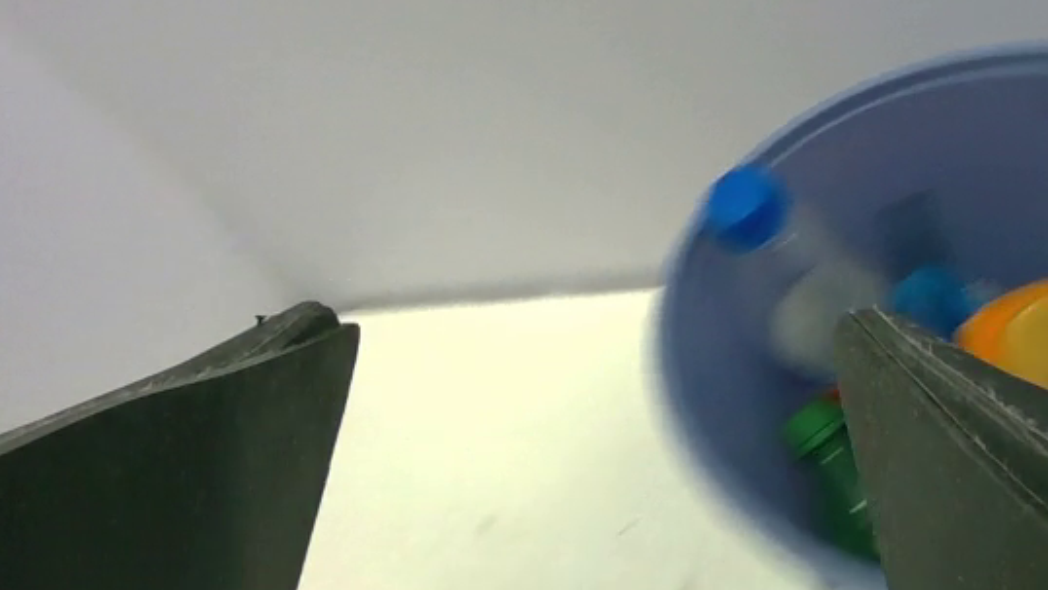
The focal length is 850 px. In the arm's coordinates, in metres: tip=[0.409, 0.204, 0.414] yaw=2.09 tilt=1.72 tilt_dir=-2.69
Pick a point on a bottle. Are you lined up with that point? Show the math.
Bottle: pixel (801, 277)
Going straight down, the gripper lands: below the picture
Gap right in the picture ≈ 0.016 m
Gap up in the picture ≈ 0.152 m
Picture right, in the arm's axes = (cos(yaw), sin(yaw)) = (cos(2.09), sin(2.09)) = (-0.496, 0.868)
Picture up, in the arm's axes = (-sin(yaw), cos(yaw)) = (-0.868, -0.496)
Move = gap right × picture right + gap up × picture up = 0.016 × (-0.496, 0.868) + 0.152 × (-0.868, -0.496) = (-0.140, -0.062) m
Target = tip + move = (0.409, 0.204) + (-0.140, -0.062) = (0.269, 0.142) m
Length of the move = √((-0.140)² + (-0.062)²) = 0.153 m
Lined up (within 0.02 m)? 0.153 ≥ 0.02, so no
